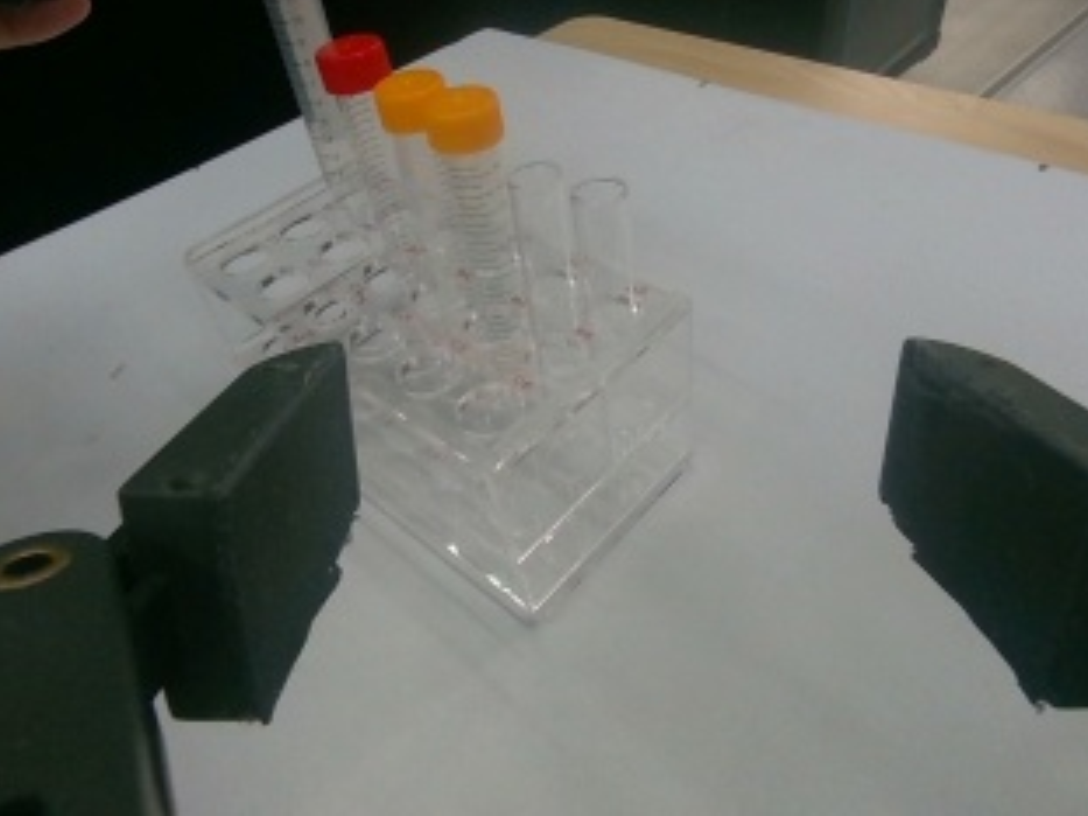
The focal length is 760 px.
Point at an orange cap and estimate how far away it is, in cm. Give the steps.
Position in the image: (467, 124)
Endpoints: (428, 119), (502, 119)
Apparent size = 502 − 428 = 74 px
Physical size ≈ 1.9 cm
Depth = focal length × physical size / apparent size = 760 × 1.9 / 74 = 19.5 cm
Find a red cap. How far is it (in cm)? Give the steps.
Position in the image: (351, 61)
Endpoints: (320, 64), (390, 64)
Apparent size = 390 − 320 = 70 px
Physical size ≈ 2.0 cm
Depth = focal length × physical size / apparent size = 760 × 2.0 / 70 = 21.7 cm
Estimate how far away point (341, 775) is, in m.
0.201
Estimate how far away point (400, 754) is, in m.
0.203
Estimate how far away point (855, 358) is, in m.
0.290
